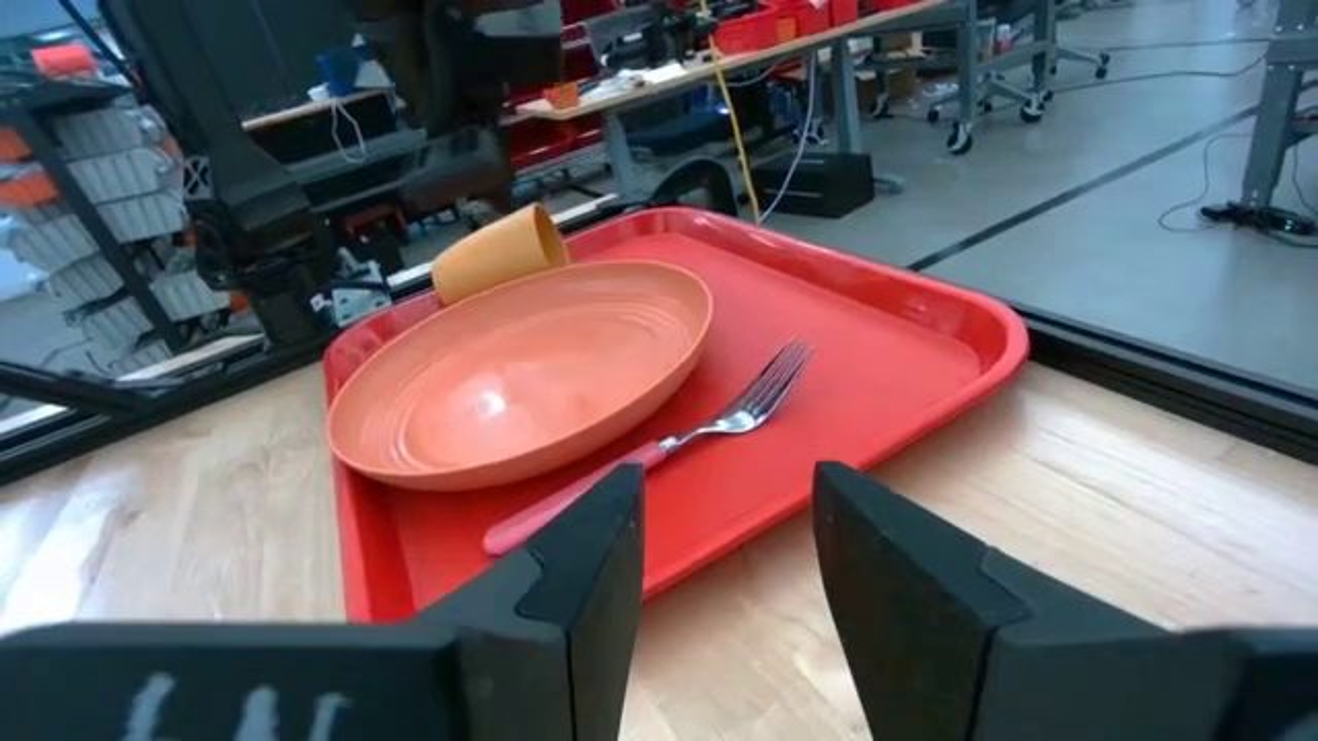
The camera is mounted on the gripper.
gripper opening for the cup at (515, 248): 4.8 cm.
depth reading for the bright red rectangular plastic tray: 38.0 cm.
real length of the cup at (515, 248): 10.9 cm.
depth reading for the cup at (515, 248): 53.6 cm.
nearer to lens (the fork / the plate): The fork.
